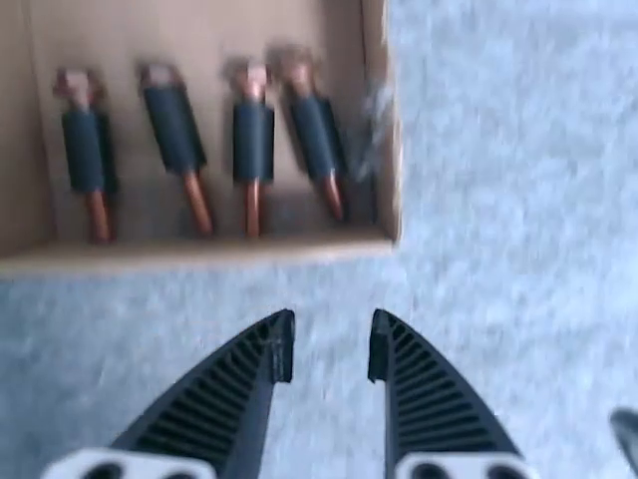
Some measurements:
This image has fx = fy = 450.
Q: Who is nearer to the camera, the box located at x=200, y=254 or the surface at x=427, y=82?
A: the box located at x=200, y=254
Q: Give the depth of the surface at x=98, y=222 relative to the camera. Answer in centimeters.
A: 20.0 cm
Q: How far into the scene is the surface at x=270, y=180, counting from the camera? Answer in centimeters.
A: 19.7 cm
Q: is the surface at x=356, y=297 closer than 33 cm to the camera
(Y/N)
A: Y
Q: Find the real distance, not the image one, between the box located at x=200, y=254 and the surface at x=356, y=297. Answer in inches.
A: 3.2 in
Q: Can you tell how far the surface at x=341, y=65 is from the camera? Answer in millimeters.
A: 204 mm
